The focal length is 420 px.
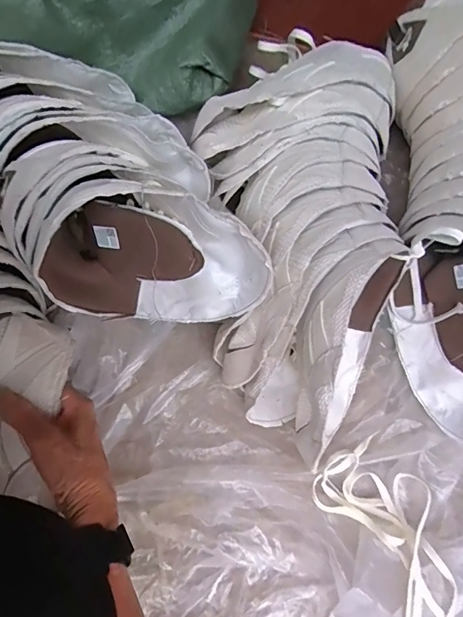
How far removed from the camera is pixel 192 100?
543 mm

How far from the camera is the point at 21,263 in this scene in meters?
0.447

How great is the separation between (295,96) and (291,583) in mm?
518

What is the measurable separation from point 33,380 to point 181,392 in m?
0.175

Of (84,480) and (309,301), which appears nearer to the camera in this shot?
(84,480)

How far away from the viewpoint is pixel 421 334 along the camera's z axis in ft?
1.634

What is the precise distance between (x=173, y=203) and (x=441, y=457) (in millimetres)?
390

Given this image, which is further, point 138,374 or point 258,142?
point 138,374

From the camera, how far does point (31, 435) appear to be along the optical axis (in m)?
0.335

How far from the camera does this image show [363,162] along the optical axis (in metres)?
0.445

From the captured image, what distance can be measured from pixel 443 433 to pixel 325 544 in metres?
0.177

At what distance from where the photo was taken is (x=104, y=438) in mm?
476

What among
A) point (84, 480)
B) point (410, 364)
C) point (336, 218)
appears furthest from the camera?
point (410, 364)

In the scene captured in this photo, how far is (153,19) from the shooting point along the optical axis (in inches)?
20.75

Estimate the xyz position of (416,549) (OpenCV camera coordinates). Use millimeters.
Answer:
(179, 233, 402)

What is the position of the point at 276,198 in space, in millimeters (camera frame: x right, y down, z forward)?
(45, -110, 416)

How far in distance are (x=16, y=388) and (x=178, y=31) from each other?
47.7 cm

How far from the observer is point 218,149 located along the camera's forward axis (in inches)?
18.16

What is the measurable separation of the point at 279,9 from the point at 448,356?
566mm

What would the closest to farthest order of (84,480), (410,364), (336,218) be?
(84,480) < (336,218) < (410,364)

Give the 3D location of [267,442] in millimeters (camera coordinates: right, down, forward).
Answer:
(41, 153, 476)

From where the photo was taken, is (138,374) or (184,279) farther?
(138,374)

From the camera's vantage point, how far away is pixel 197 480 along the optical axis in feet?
1.461
